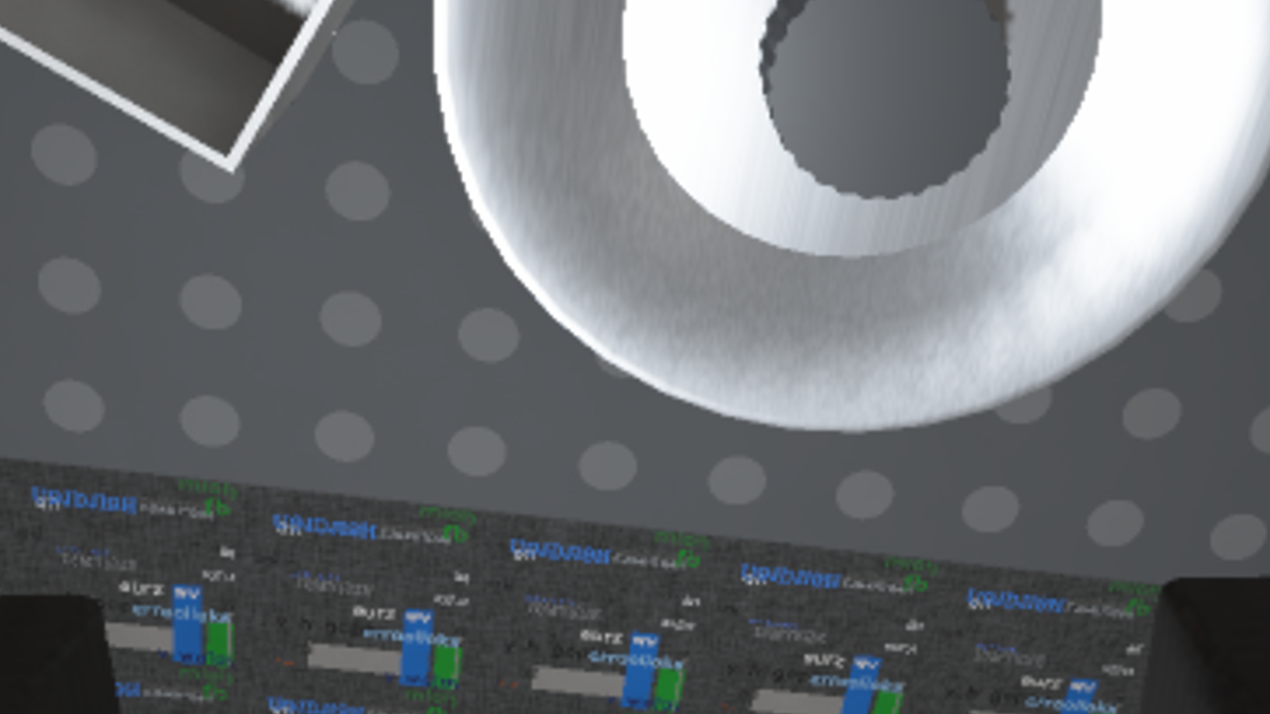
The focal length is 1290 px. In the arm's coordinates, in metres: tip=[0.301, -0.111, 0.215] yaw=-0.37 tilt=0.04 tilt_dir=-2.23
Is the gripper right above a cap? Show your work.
Cap: pixel (883, 71)
Spot straight below the gripper: (638, 13)
Gap right in the image: about 0.058 m
Gap up in the image: about -0.009 m
Image right, in the arm's axes = (cos(yaw), sin(yaw)) = (cos(-0.37), sin(-0.37)) = (0.932, -0.362)
Image up, in the arm's axes = (-sin(yaw), cos(yaw)) = (0.362, 0.932)
Move = gap right * image right + gap up * image up = 0.058 * (0.932, -0.362) + (-0.009) * (0.362, 0.932) = (0.051, -0.029) m
Target = tip + move = (0.301, -0.111) + (0.051, -0.029) = (0.352, -0.140) m
Length of the move = sqrt(0.051^2 + (-0.029)^2) = 0.059 m
Lined up (within 0.02 m)? 0.059 >= 0.02, so no
